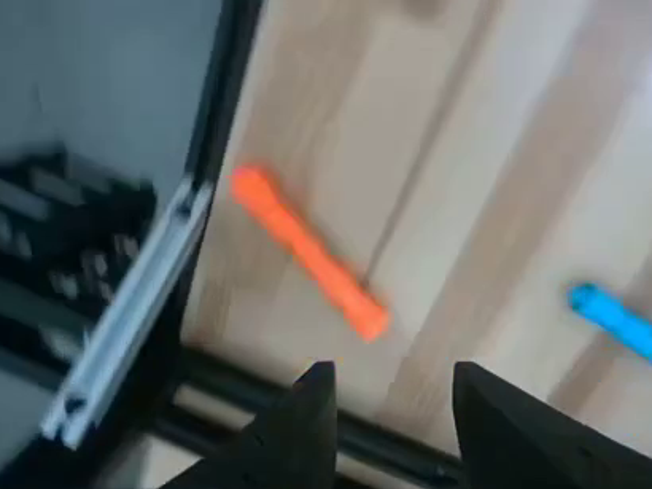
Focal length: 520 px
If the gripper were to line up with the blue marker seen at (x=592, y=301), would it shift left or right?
Right, that's it.
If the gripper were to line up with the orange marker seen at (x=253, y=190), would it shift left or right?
Left, that's it.
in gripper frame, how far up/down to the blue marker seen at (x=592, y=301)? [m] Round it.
Move the gripper 0.04 m down.
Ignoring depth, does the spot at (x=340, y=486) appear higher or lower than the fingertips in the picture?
In the picture, the spot at (x=340, y=486) appears lower than the fingertips.
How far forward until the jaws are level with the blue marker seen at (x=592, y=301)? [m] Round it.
0.15 m.
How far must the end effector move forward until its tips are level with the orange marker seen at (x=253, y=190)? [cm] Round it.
19 cm in the pointing direction.
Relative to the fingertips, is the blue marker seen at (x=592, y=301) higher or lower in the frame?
In the frame, the blue marker seen at (x=592, y=301) appears higher than the fingertips.
